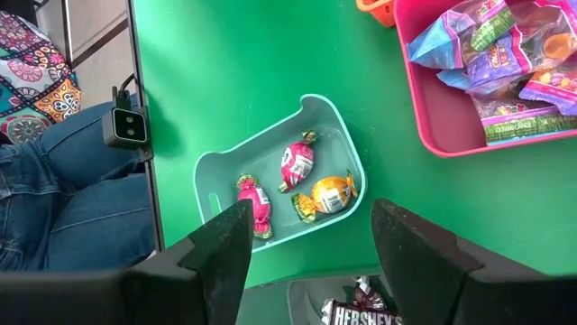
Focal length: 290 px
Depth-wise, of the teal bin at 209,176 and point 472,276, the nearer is point 472,276.
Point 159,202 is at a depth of 389 millimetres.
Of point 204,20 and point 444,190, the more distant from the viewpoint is point 204,20.
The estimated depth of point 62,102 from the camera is 1857 millimetres.
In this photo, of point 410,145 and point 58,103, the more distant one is point 58,103.
